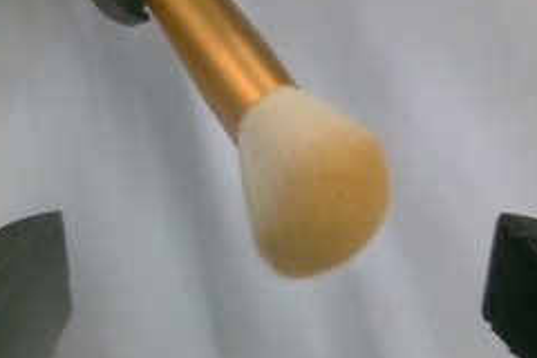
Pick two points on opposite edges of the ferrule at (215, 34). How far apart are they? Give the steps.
Actual size ≈ 1.7 cm
Opposite edges: (181, 57), (243, 16)
Size in the image = √((243 - 181)² + (57 - 16)²) = 74 px
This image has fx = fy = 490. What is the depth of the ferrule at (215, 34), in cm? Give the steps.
Depth = focal length · actual size / size in the image = 490 · 1.7 / 74 = 11.3 cm
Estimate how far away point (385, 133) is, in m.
0.186
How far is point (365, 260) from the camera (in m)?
0.173
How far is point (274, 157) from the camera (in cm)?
9.5
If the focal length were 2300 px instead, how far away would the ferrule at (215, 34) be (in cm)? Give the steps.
Depth = focal length · actual size / size in the image = 2300 · 1.7 / 74 = 52.8 cm
